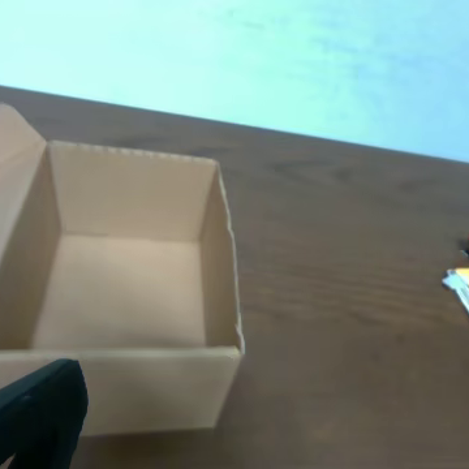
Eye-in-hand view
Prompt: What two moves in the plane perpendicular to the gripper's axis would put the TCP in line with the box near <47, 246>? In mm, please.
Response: Left by 186 mm and down by 86 mm.

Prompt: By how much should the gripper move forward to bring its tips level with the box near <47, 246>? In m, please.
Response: 0.230 m.

